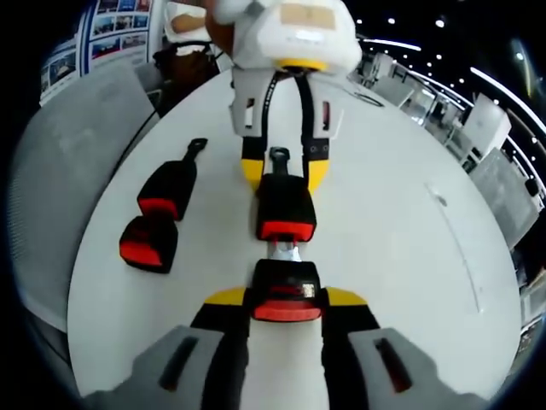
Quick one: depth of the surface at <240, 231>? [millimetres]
167 mm.
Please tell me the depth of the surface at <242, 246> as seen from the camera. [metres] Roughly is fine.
0.16 m.
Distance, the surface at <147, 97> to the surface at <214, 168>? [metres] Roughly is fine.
0.30 m.
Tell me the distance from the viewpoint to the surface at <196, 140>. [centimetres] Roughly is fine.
25 cm.
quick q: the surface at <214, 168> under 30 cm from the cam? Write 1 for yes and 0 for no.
1
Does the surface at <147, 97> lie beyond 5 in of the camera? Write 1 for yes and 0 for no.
1
